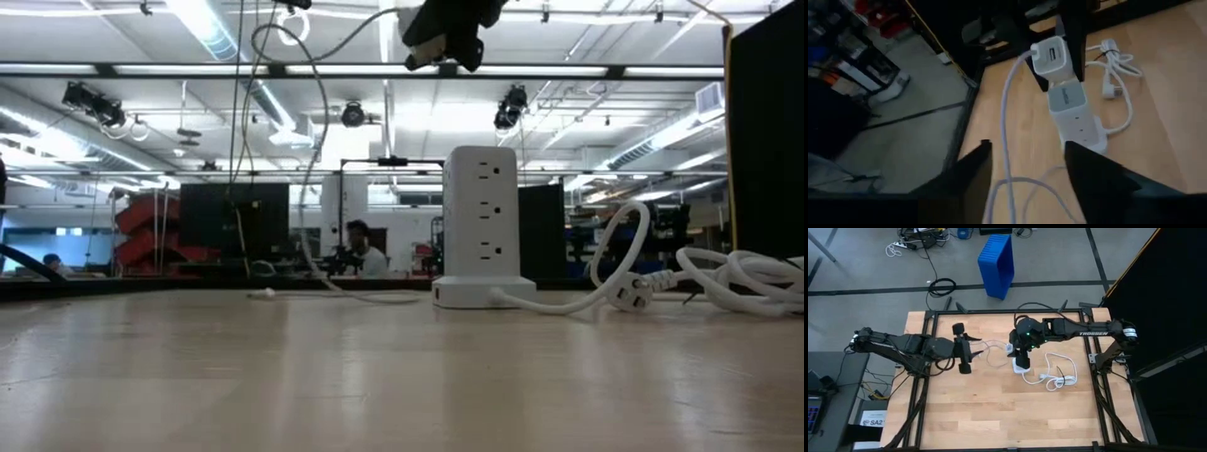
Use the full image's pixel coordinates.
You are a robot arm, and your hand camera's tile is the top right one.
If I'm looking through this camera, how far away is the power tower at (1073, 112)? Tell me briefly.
Close to 12.3 inches.
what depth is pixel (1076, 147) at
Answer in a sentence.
The depth is 3.7 inches.
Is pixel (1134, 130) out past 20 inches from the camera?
Nope
